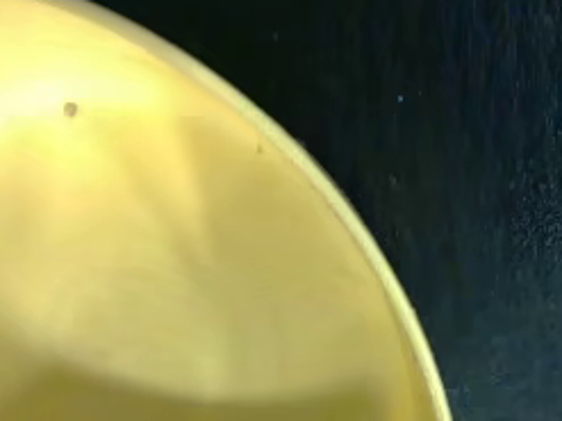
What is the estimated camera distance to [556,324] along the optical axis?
0.118 metres

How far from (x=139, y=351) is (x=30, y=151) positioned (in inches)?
1.41

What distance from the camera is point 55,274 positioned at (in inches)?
4.87

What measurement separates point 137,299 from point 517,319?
0.062 metres

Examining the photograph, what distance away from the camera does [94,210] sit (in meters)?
0.119

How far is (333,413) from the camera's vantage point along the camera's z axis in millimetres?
115

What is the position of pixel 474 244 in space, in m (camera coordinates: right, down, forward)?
(0.032, 0.006, 0.118)

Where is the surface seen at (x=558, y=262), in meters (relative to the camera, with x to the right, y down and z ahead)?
(0.045, 0.008, 0.115)

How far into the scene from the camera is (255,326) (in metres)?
0.118

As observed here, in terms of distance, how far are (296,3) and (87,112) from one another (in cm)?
3.6

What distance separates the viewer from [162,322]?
12.1 centimetres

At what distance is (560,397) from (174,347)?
0.214 ft

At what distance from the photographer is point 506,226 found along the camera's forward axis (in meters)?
0.116

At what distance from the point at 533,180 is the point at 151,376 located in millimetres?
70

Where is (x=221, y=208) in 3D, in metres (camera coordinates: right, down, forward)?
(-0.009, 0.000, 0.113)

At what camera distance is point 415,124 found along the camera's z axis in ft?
0.384

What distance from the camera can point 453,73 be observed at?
114 millimetres
